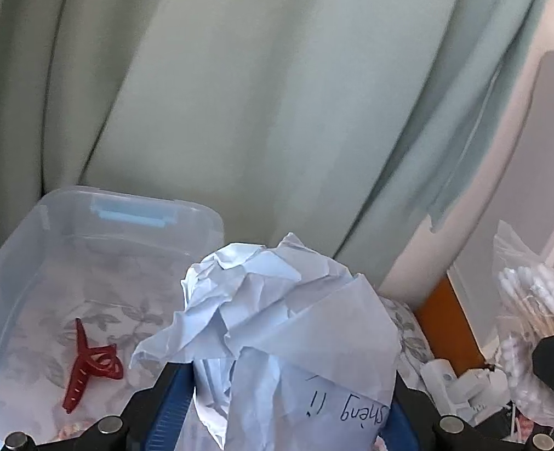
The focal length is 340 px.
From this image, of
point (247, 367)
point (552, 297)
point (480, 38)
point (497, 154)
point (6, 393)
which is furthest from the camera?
point (497, 154)

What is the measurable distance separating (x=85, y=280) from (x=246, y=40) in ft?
1.27

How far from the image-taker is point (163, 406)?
0.252 feet

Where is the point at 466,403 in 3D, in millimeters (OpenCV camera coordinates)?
(285, 254, 392)

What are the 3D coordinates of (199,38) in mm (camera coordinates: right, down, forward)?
(-79, -196, 306)

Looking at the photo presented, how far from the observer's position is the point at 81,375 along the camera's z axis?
11.56 inches

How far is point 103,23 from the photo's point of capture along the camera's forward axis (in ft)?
0.98

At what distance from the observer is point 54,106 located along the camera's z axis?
0.34 m

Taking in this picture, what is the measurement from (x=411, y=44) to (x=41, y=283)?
1.894 ft

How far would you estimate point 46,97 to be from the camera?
332mm

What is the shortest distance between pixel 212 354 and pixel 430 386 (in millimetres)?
473

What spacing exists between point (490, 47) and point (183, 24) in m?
0.36

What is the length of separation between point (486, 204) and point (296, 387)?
554 millimetres

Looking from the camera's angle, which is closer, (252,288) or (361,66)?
(252,288)

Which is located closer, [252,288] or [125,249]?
[252,288]

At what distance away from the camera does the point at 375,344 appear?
0.08 meters

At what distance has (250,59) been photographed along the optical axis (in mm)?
337

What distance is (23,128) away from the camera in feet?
1.05

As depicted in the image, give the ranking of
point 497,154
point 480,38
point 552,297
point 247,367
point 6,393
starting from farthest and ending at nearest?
point 497,154 → point 480,38 → point 6,393 → point 552,297 → point 247,367

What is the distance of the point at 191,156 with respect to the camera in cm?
39.6

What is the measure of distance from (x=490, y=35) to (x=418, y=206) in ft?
0.93

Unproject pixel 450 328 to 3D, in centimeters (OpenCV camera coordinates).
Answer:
(29.5, 16.6, 49.6)

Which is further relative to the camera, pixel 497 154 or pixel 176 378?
pixel 497 154
